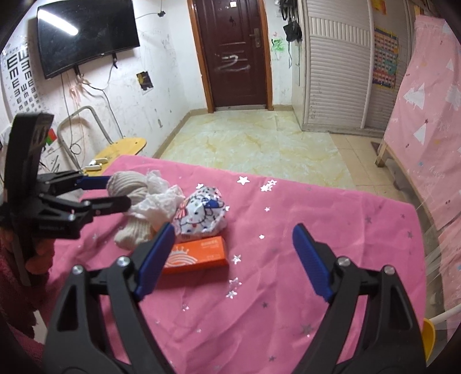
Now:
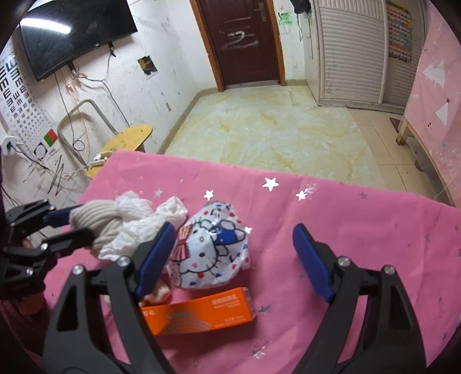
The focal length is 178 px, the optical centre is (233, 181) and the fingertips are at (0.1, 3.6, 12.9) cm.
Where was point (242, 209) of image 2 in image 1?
[222, 194]
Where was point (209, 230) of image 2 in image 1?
[202, 200]
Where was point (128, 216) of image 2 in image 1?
[152, 189]
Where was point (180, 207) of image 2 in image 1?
[180, 193]
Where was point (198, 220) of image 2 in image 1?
[194, 195]
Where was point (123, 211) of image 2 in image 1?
[150, 185]
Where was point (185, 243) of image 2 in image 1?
[185, 208]
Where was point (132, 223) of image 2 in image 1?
[155, 195]
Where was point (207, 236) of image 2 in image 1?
[200, 203]
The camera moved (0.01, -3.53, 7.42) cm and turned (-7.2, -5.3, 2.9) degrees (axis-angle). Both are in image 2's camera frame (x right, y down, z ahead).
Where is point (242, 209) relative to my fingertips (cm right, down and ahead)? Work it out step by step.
In image 1: (222, 194)
Lens distortion: small
Without the rotation = (222, 194) rotated by (7.2, 5.3, -2.9) degrees = (239, 172)
Disparity in y = 172 - 209 = -37 px
Pixels from centre = 172 - 181 = -9 px
Depth = (focal length * move down - pixels from centre * move ahead) / disparity = (178 * (-3.53) - (-9) * 7.42) / (-37) = (-628.34 - (-66.78)) / (-37) = -561.56 / (-37) = 15.2 cm
Right of the camera = (x - centre x) * depth / focal length = (242 - 233) * 15.2 / 178 = 0.8 cm
Down from the camera = (y - centre y) * depth / focal length = (209 - 181) * 15.2 / 178 = 2.4 cm
From the fingertips = (right, down, depth) - fingertips = (0.8, 2.4, 15.2) - (0.1, 3.6, 12.9) = (0.7, -1.2, 2.3) cm
Would closing now pinch that exact spot? no
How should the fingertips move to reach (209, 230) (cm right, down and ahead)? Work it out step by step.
In image 1: (202, 200)
Lens distortion: small
Without the rotation = (202, 200) rotated by (7.2, 5.3, -2.9) degrees = (219, 179)
Disparity in y = 179 - 230 = -51 px
Pixels from centre = 179 - 181 = -2 px
Depth = (focal length * move down - pixels from centre * move ahead) / disparity = (178 * (-3.53) - (-2) * 7.42) / (-51) = (-628.34 - (-14.84)) / (-51) = -613.5 / (-51) = 12.0 cm
Right of the camera = (x - centre x) * depth / focal length = (209 - 233) * 12.0 / 178 = -1.6 cm
Down from the camera = (y - centre y) * depth / focal length = (230 - 181) * 12.0 / 178 = 3.3 cm
From the fingertips = (right, down, depth) - fingertips = (-1.6, 3.3, 12.0) - (0.1, 3.6, 12.9) = (-1.7, -0.3, -0.9) cm
Would closing now pinch that exact spot? yes
